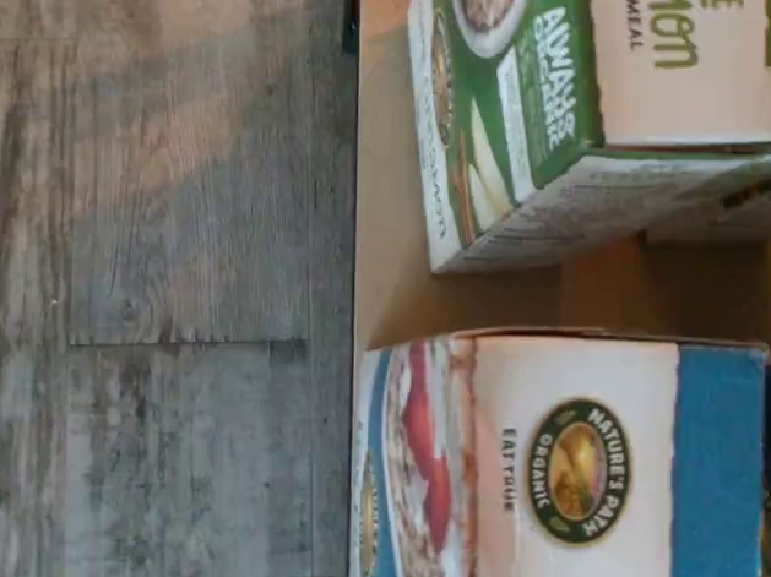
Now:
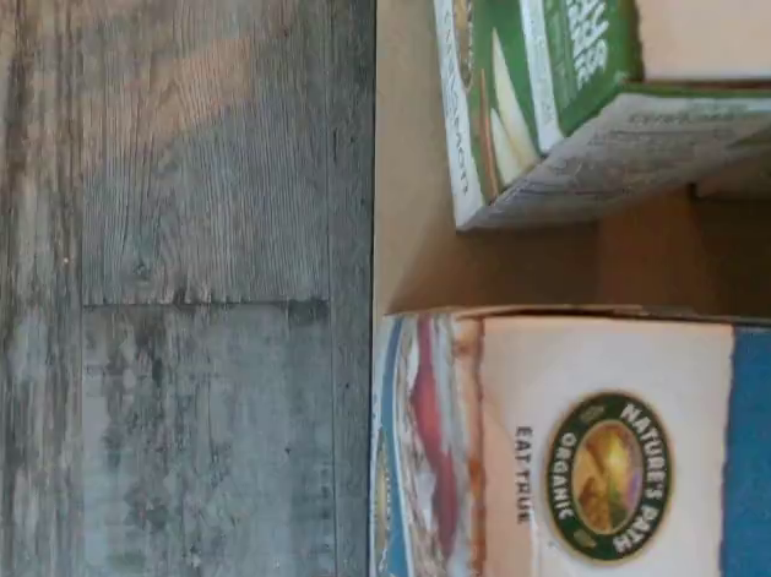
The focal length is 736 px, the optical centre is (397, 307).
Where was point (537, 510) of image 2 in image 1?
[520, 499]
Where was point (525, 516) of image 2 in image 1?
[510, 505]
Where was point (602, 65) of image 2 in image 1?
[570, 132]
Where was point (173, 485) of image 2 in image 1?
[154, 521]
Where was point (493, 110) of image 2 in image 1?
[471, 166]
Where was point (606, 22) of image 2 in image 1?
[574, 98]
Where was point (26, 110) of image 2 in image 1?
[19, 159]
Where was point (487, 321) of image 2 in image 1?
[479, 340]
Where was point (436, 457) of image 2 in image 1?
[429, 464]
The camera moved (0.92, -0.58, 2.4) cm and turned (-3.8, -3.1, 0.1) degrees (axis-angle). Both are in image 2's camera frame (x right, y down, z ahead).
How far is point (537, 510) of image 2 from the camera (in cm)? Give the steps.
In image 1: (520, 499)
Lens distortion: small
Corrected for the turn = (520, 499) rotated by (3.8, 3.1, -0.1) degrees = (559, 449)
Shift in y = 449 - 510 = -61 px
Pixels from centre = 449 - 307 = 142 px
Depth = (focal length * move down - pixels from centre * move ahead) / shift = (736 * (-0.58) - 142 * 2.4) / (-61) = (-426.88 - 340.8) / (-61) = -767.68 / (-61) = 12.6 cm
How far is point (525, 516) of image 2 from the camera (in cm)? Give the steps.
In image 1: (510, 505)
Lens distortion: small
Corrected for the turn = (510, 505) rotated by (3.8, 3.1, -0.1) degrees = (549, 455)
Shift in y = 455 - 516 = -61 px
Pixels from centre = 455 - 307 = 148 px
Depth = (focal length * move down - pixels from centre * move ahead) / shift = (736 * (-0.58) - 148 * 2.4) / (-61) = (-426.88 - 355.2) / (-61) = -782.08 / (-61) = 12.8 cm
